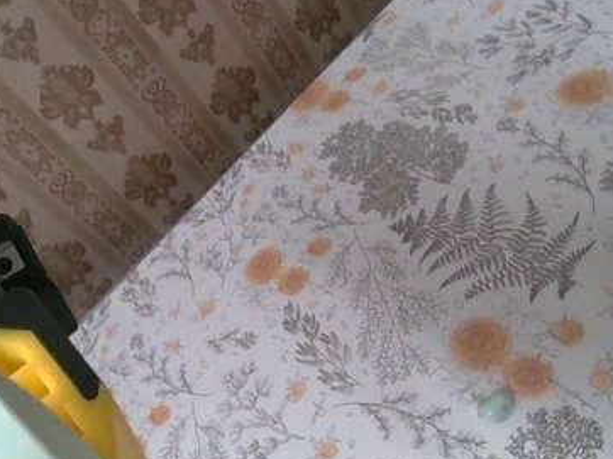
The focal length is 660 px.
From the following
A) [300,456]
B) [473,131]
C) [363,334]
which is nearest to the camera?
[300,456]

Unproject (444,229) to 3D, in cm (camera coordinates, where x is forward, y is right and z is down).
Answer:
(54.3, 10.9, 0.0)

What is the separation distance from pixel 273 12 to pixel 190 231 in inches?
10.84

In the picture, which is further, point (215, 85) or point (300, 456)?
point (215, 85)

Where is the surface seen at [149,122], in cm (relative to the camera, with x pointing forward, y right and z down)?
(73.0, -17.5, -11.9)

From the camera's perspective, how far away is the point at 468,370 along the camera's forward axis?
0.463 metres

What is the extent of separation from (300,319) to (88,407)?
16.09 inches

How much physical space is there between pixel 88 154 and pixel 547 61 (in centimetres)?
46.0

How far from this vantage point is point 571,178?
0.518 metres

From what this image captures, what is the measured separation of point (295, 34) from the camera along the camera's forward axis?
798 mm

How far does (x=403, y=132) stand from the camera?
63.2 cm

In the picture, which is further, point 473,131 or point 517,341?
point 473,131

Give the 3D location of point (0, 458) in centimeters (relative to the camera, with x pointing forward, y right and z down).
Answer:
(9.9, -4.8, 3.6)

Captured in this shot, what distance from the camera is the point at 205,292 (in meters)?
0.627

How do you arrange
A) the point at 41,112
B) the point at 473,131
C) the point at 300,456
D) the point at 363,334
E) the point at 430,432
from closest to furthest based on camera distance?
the point at 430,432 → the point at 300,456 → the point at 363,334 → the point at 473,131 → the point at 41,112

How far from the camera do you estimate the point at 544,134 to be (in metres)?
0.555

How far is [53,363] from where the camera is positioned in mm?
154

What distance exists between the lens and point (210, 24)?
72.8 centimetres

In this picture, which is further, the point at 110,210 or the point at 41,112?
the point at 110,210

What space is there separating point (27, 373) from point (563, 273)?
0.403m

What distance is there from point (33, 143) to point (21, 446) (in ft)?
2.032

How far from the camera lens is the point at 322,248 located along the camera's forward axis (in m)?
0.591

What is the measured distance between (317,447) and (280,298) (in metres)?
0.144
